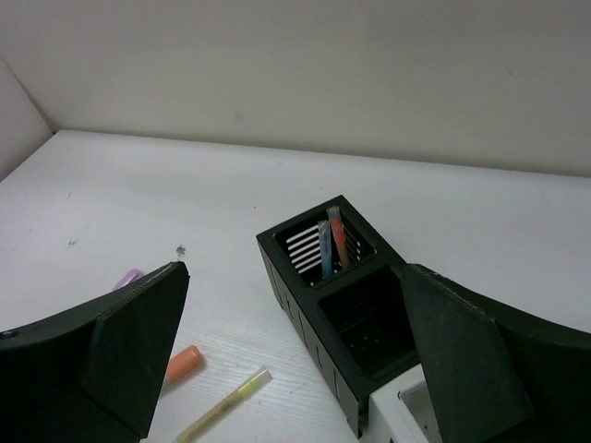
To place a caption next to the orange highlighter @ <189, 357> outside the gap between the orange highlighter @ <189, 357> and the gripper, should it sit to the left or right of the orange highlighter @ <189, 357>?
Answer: left
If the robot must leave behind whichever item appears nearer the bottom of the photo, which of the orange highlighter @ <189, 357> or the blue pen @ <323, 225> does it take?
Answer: the blue pen
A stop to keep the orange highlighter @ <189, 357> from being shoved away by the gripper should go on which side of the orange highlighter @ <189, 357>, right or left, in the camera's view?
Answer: left
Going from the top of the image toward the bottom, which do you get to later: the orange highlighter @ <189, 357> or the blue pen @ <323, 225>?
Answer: the orange highlighter
